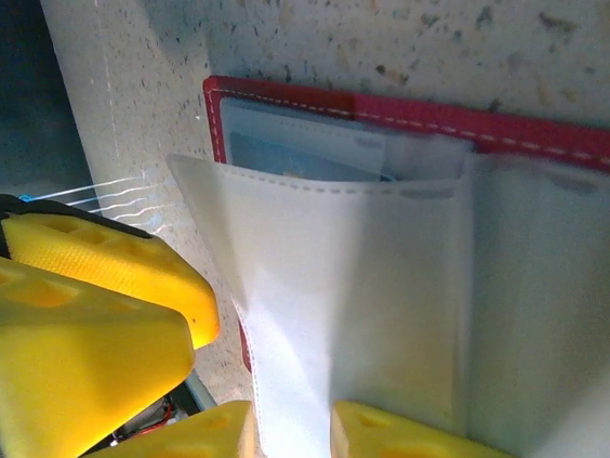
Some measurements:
1. With respect to the gripper, is the red-edged card holder at 371,108 located on the left or on the right?
right
2. lateral delta fingertips to the stitched pocket leaf at 339,272
Use centimeters.
0.8 cm to the right
3. Report the distance the red-edged card holder at 371,108 lies ahead of the fingertips along the gripper's heading. Use centimeters.
approximately 0.9 cm
4. Which vertical way does the arm shift, in its camera's picture, to aim straight at the stitched pocket leaf at 339,272?
up
5. Vertically, in the gripper's view, how far is the red-edged card holder at 371,108 from the jaws' center line? Use centimeters.
6.4 cm up
